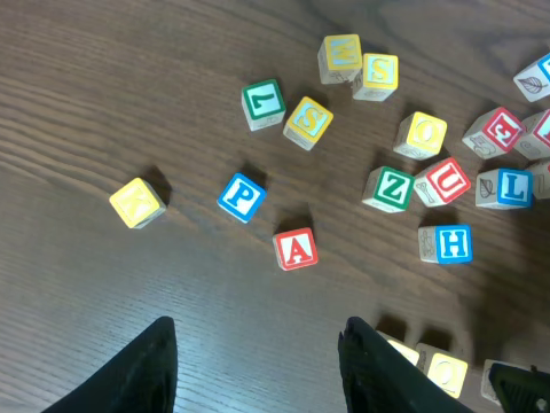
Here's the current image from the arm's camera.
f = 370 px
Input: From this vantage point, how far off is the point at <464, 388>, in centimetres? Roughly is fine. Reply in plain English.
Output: From the lens, the point at <464, 388> is about 34 centimetres away.
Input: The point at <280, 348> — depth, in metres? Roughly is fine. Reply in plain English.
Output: In this image, the depth of the point at <280, 348> is roughly 0.32 metres.
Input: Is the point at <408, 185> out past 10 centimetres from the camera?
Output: Yes
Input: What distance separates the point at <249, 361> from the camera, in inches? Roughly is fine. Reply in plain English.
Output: Looking through the camera, the point at <249, 361> is about 13 inches away.
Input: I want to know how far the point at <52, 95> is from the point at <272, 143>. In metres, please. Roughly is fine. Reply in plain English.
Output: As the crow flies, the point at <52, 95> to the point at <272, 143> is 0.20 metres.
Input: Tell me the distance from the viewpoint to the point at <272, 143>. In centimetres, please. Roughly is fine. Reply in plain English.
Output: The distance between the lens and the point at <272, 143> is 34 centimetres.
